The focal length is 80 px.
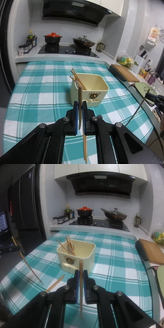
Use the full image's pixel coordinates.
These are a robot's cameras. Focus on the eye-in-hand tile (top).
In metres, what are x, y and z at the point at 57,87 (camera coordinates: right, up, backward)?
(-0.145, -0.032, -0.459)

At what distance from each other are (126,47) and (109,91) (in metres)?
0.877

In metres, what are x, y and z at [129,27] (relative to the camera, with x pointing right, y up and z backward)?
(0.685, 0.781, -0.756)

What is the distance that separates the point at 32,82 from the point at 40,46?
2.686 ft

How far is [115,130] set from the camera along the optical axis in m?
0.061

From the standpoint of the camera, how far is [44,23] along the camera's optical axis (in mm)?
826

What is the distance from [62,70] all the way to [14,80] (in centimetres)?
56.5

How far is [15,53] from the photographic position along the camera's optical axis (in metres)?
0.540

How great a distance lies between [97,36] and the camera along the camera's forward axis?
123.2 cm

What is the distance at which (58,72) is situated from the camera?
0.588 m

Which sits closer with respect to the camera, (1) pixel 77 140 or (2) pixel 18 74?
(1) pixel 77 140

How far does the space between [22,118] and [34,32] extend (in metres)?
1.212

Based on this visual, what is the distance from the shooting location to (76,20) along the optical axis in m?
0.946

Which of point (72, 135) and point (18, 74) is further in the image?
point (18, 74)

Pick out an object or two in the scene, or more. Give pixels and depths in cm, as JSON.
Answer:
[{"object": "cream holder", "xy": [90, 91], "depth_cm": 31.0}]

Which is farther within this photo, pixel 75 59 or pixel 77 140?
pixel 75 59

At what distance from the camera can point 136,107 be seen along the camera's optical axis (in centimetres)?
44.6

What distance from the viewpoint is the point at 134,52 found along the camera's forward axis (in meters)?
0.868
